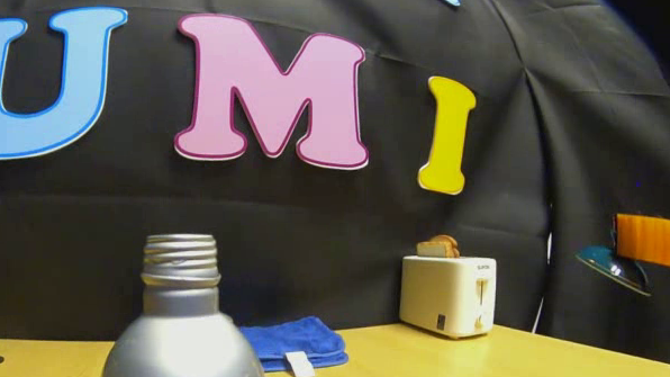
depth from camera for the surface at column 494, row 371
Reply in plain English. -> 17.1 in.
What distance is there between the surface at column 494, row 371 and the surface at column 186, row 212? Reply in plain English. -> Looks like 21.7 in.
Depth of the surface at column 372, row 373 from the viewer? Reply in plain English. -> The camera is 16.9 in from the surface at column 372, row 373.
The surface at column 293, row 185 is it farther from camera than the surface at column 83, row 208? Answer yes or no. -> yes
